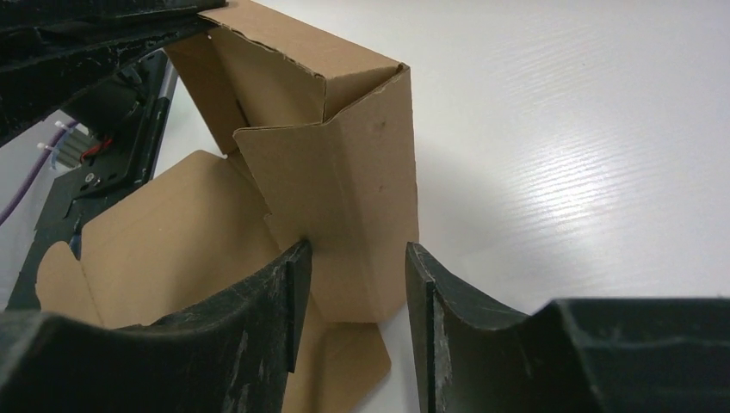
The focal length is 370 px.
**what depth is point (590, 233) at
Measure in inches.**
7.5 inches

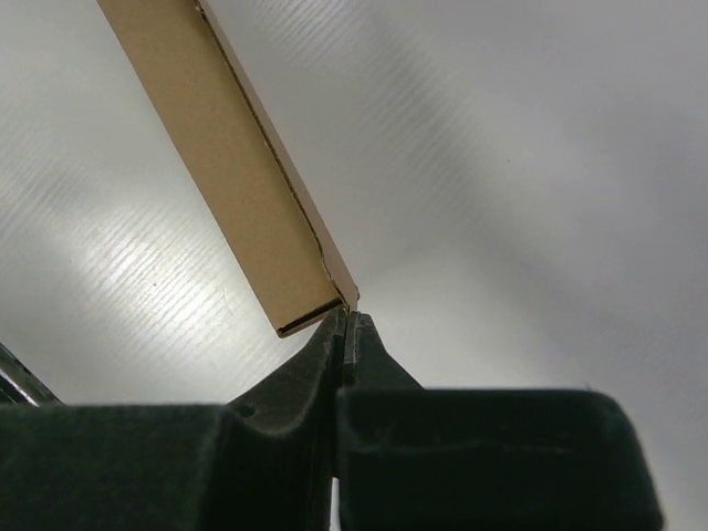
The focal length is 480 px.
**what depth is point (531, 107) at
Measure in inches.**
11.1 inches

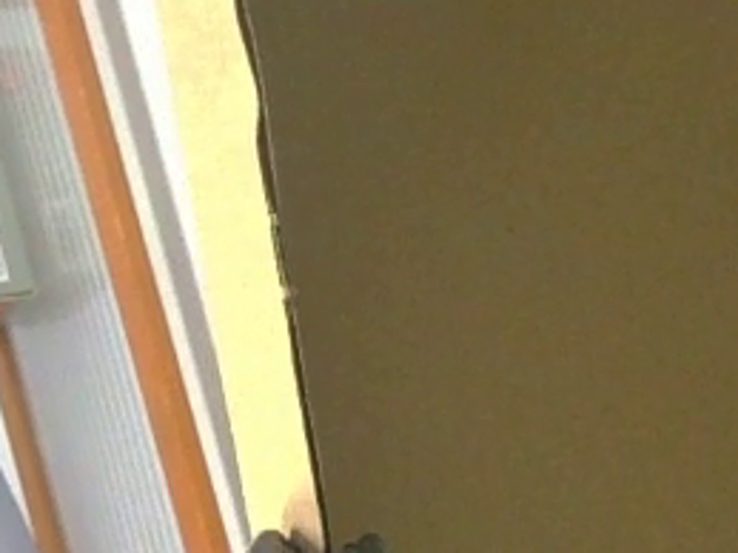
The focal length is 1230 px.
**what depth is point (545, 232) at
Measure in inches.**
7.6 inches

